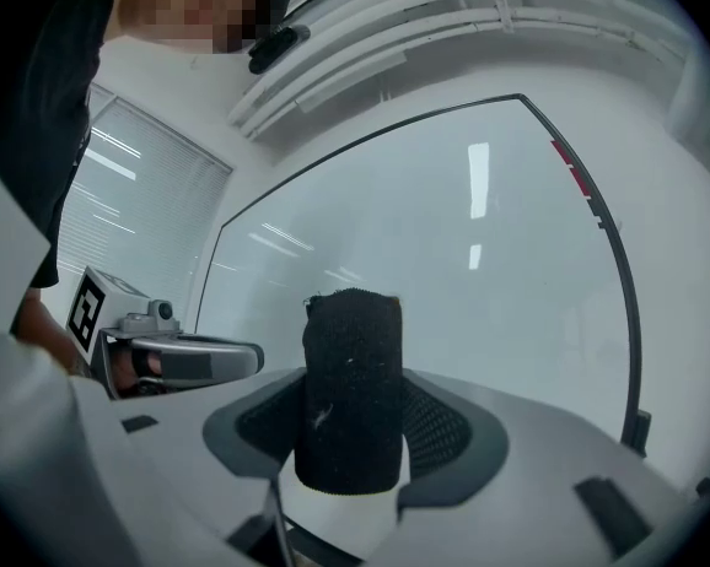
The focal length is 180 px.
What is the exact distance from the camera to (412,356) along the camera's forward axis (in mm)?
233

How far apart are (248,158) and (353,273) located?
1.672 meters

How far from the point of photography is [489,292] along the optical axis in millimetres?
202

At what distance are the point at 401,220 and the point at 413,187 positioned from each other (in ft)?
0.232

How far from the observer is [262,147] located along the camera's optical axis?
1354 millimetres

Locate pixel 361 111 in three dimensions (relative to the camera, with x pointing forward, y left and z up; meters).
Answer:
(1.039, -0.054, 1.243)

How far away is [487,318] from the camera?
197mm

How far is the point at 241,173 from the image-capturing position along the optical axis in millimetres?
1223

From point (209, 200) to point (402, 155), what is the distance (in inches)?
53.89

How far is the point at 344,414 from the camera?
0.089m

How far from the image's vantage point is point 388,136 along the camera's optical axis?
0.363m

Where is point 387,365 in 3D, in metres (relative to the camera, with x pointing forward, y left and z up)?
(0.095, -0.018, -0.044)

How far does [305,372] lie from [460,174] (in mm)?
344

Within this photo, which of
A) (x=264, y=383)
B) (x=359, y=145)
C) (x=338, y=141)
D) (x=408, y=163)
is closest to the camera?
(x=264, y=383)

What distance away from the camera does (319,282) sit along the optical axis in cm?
35.0

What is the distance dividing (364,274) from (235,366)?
22.6cm

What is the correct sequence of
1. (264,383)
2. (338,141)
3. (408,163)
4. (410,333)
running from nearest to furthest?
1. (264,383)
2. (410,333)
3. (408,163)
4. (338,141)

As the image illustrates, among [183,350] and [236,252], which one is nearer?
[183,350]

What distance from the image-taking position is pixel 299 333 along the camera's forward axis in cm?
34.5

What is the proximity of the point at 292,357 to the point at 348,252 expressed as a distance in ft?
0.750

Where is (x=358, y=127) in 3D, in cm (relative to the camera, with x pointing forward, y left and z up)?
(99.7, -2.4, 103.0)

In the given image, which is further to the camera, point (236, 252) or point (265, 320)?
point (236, 252)

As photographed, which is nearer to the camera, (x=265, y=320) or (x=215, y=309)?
(x=265, y=320)
